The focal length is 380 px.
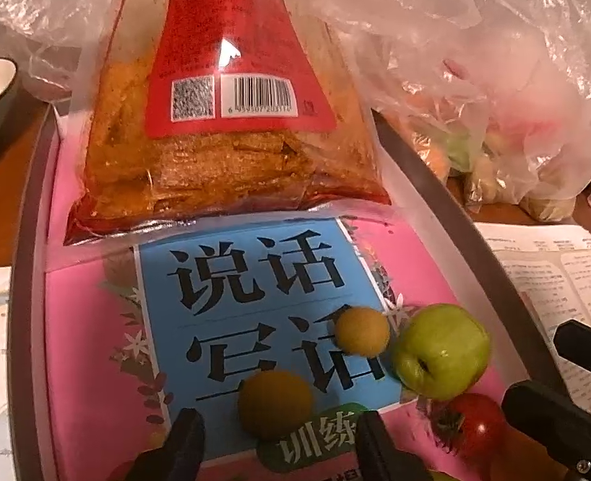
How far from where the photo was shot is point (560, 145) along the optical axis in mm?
244

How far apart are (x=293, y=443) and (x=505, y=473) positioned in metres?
0.090

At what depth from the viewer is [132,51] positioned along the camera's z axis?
18.0cm

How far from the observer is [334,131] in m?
0.201

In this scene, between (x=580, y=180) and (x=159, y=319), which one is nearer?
(x=159, y=319)

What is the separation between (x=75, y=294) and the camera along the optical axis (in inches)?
6.04

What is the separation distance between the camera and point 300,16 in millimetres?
217

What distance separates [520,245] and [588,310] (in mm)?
85

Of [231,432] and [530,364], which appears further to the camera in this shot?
[530,364]

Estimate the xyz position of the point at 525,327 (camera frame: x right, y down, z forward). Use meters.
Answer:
(0.120, 0.039, 0.168)

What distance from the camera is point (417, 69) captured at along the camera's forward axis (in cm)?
22.0

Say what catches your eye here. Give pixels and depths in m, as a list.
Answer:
- tray [31,268]: 0.142 m
- red snack packet [229,82]: 0.166 m
- red tomato [474,426]: 0.128 m
- green apple [443,350]: 0.138 m

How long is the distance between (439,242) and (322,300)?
3.56 inches

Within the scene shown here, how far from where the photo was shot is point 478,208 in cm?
28.7

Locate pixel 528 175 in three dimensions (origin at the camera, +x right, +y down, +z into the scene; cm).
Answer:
(18.9, -6.2, 27.0)

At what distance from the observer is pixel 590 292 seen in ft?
0.870

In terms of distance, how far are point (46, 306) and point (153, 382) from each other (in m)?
0.065

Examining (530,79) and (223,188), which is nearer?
(223,188)
